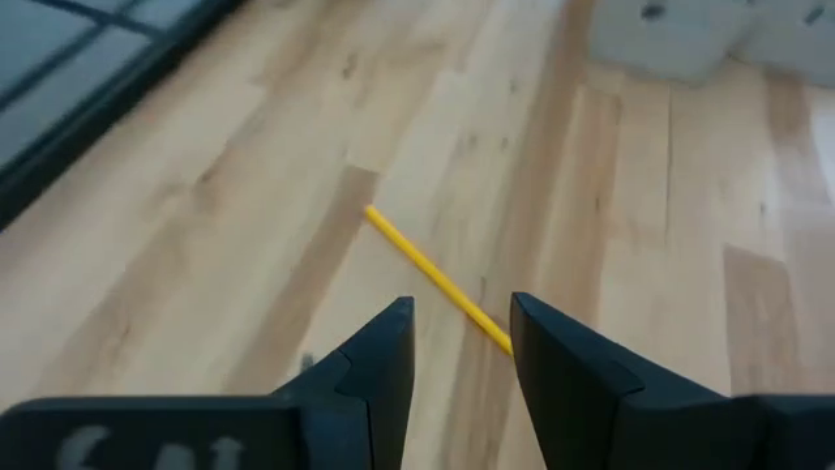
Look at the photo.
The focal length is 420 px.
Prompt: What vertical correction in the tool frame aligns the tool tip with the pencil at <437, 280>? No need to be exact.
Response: 3 in down

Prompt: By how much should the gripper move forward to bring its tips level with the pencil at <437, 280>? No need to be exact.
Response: 7 in

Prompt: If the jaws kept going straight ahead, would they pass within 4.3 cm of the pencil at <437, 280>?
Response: nope

